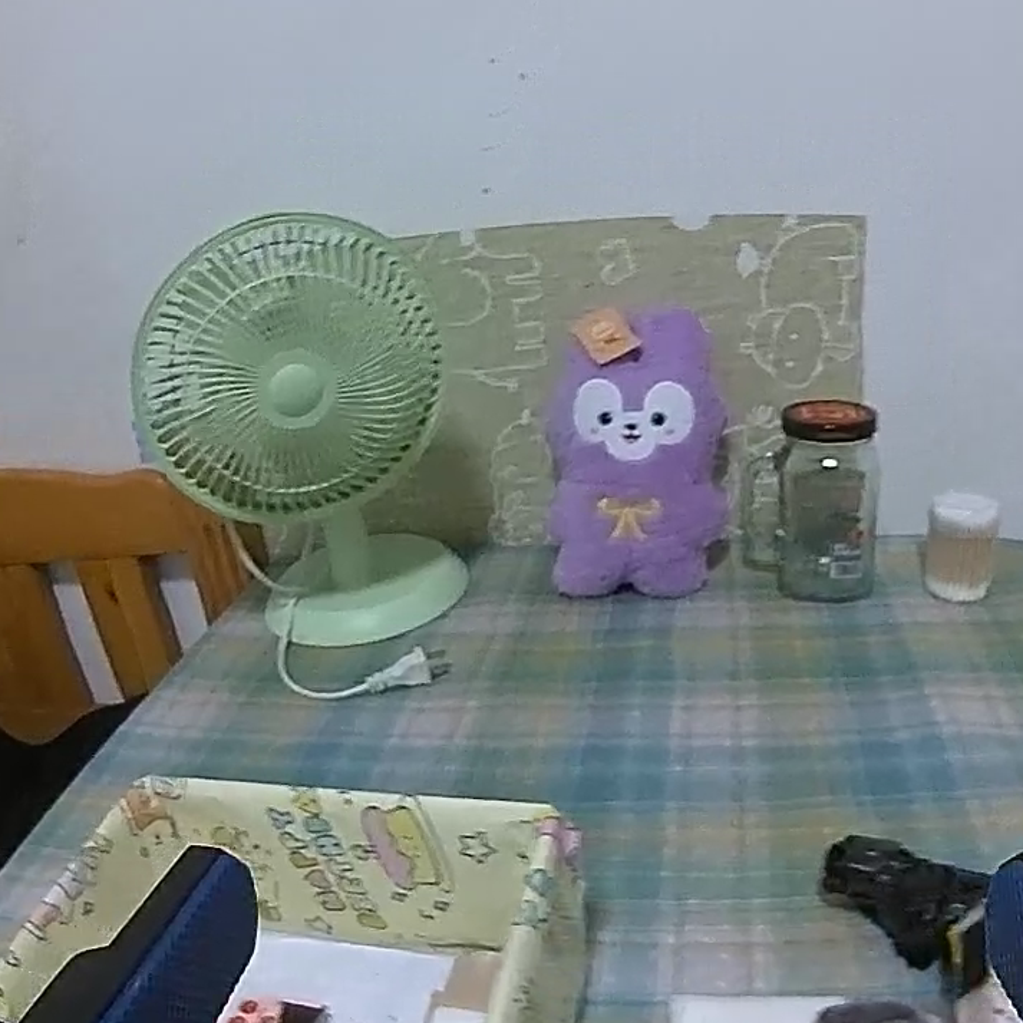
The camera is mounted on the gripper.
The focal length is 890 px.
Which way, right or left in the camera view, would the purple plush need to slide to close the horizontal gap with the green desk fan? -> Left
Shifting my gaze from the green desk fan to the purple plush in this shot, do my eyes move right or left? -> Right
